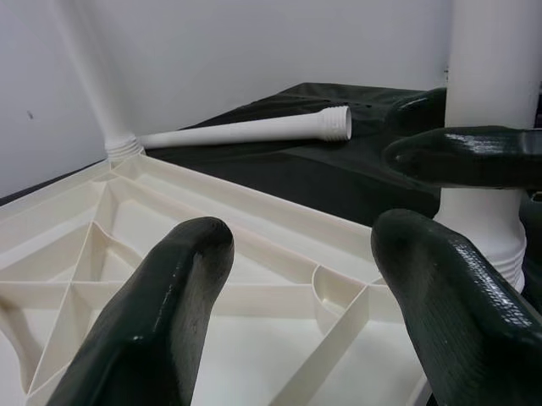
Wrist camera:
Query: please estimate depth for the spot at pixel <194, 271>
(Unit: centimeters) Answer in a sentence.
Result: The depth of the spot at pixel <194, 271> is 7.1 centimetres.
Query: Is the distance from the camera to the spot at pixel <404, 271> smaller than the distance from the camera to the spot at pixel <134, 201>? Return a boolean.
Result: true
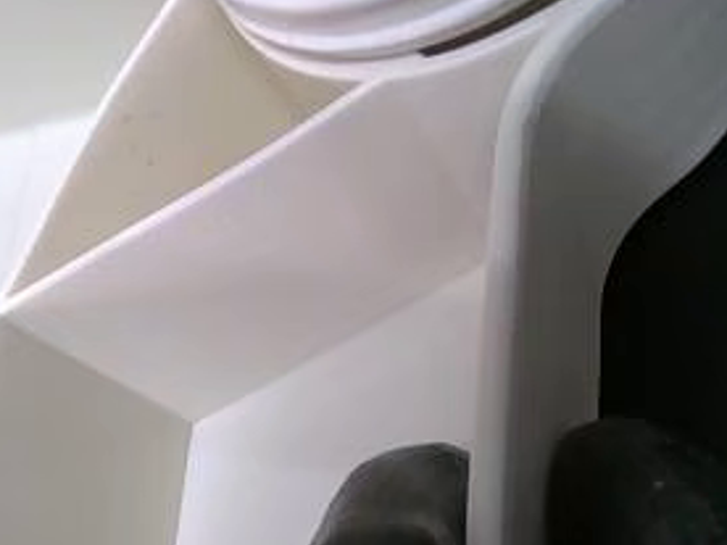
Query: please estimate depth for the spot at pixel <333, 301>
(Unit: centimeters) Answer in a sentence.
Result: The depth of the spot at pixel <333, 301> is 13.4 centimetres.
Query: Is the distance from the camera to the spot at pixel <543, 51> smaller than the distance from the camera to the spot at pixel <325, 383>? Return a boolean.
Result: true
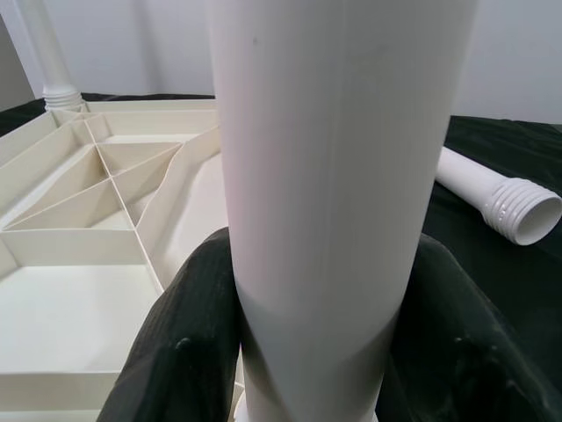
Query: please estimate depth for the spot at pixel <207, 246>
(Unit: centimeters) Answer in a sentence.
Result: The depth of the spot at pixel <207, 246> is 7.0 centimetres.
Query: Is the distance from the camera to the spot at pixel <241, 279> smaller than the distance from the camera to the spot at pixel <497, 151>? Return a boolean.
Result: true
